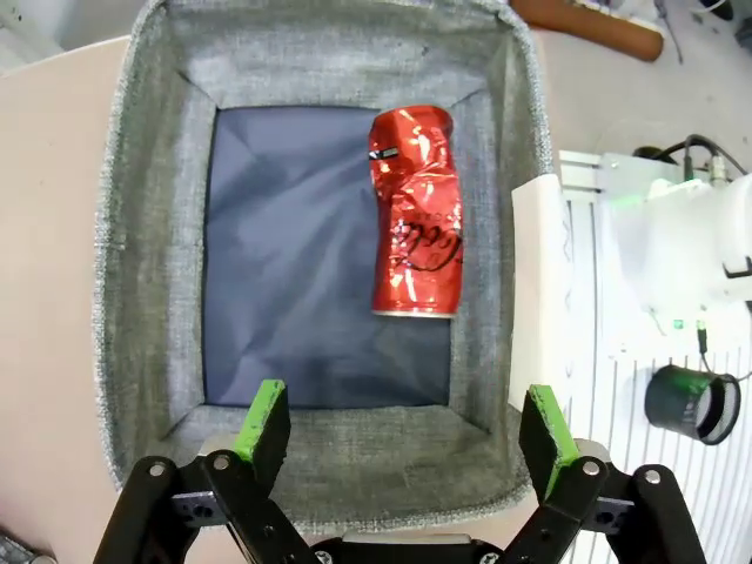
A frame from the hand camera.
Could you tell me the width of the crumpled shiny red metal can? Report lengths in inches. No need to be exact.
2 inches.
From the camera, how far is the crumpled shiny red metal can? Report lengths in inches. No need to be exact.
9 inches.
